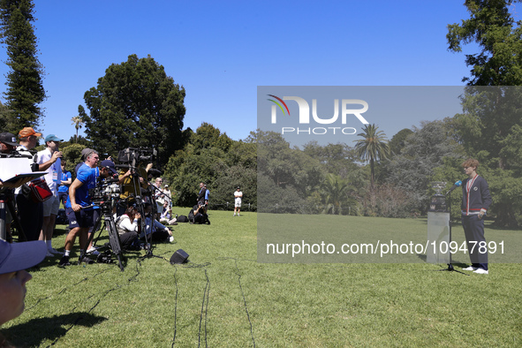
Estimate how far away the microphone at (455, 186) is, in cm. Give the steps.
Edge pixels: (446, 193), (462, 182)
Physical size across the view ≈ 38.7 cm
Apparent size = sqrt((462 - 446)^2 + (193 - 182)^2) = 19 px
Focal length ≈ 360 px
Depth = focal length * physical size / apparent size = 360 * 38.7 / 19 = 733.3 cm
